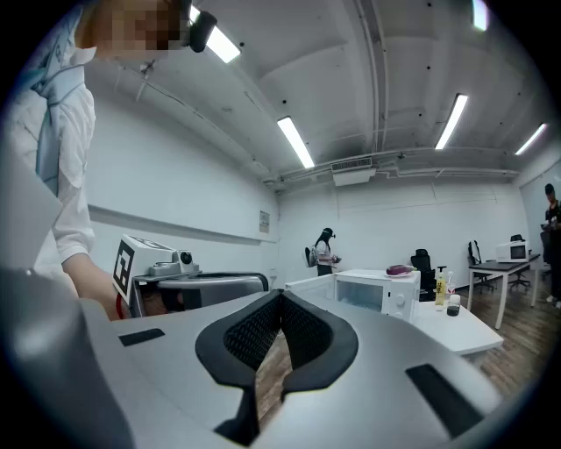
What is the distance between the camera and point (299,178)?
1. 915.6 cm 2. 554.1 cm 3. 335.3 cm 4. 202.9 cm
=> 3
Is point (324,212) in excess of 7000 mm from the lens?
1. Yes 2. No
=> 2
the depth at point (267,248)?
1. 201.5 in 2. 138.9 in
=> 2
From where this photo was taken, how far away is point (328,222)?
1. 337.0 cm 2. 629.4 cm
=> 1
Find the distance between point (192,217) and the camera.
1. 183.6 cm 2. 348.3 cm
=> 1
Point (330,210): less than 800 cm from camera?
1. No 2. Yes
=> 2
